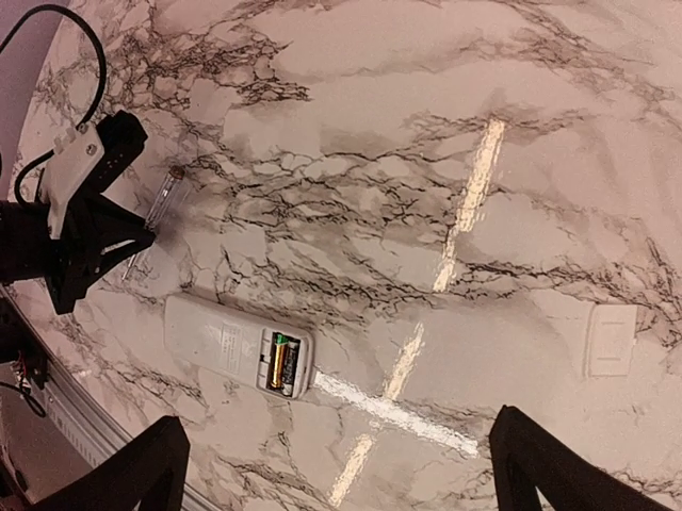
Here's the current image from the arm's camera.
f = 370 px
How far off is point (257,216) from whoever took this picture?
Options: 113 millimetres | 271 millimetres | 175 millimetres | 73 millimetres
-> 271 millimetres
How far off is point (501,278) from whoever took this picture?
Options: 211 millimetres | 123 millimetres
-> 211 millimetres
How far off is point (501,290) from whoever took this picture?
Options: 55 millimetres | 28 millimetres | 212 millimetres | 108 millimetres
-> 212 millimetres
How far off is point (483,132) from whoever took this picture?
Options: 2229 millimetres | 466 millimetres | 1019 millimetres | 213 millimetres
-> 213 millimetres
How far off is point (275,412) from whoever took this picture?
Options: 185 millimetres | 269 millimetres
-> 269 millimetres
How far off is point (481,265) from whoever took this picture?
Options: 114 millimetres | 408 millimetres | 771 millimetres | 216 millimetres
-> 216 millimetres
